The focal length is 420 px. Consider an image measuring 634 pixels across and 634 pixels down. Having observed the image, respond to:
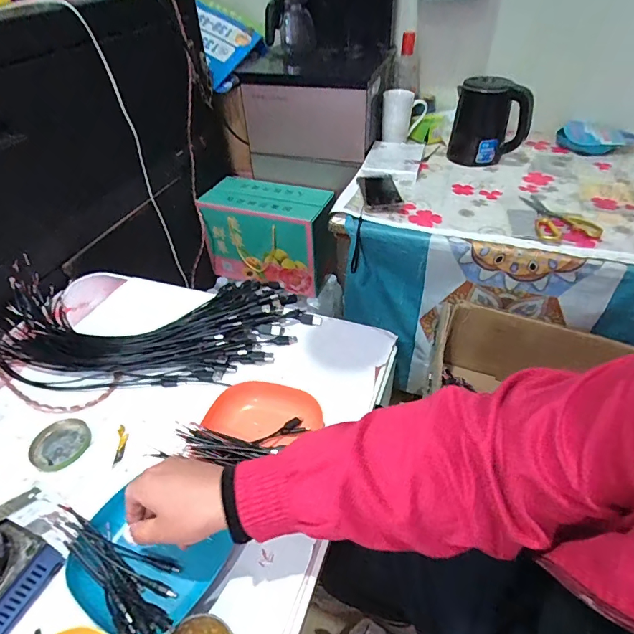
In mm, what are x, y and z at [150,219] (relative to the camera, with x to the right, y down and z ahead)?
(-366, -215, 918)

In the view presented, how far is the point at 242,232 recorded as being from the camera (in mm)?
1064

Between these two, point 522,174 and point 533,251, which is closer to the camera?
point 533,251

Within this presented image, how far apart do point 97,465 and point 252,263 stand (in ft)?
2.342

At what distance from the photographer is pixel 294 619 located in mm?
376

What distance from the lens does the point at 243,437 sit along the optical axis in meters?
0.509

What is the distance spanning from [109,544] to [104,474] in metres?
0.099

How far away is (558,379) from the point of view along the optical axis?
33.1cm

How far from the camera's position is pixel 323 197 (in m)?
1.035

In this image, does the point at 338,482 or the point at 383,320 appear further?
the point at 383,320

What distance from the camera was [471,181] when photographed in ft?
3.085

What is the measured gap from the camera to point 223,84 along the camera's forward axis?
1074mm

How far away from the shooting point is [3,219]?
65.1cm

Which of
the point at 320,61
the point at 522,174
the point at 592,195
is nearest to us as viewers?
the point at 592,195

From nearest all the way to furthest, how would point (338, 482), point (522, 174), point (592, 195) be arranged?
point (338, 482)
point (592, 195)
point (522, 174)

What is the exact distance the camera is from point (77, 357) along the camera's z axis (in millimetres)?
602

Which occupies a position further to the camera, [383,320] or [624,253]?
[383,320]

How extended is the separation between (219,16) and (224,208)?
506 mm

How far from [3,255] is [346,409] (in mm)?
581

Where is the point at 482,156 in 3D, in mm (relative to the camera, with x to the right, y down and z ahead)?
(389, -378, 985)

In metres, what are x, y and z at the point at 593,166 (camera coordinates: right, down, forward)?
(0.653, -0.355, 0.988)

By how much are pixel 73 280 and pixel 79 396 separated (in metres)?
0.286

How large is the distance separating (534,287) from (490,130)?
529 millimetres
